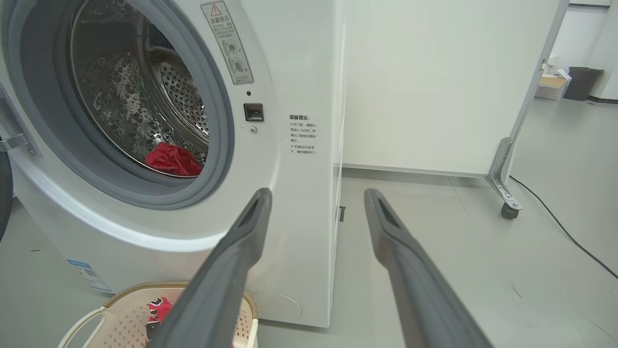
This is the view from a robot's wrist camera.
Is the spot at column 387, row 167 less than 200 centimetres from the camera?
Yes.
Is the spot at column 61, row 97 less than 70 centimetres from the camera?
Yes.
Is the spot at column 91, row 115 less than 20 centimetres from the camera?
No.
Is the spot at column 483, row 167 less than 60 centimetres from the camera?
No.
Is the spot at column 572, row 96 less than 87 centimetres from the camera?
No.
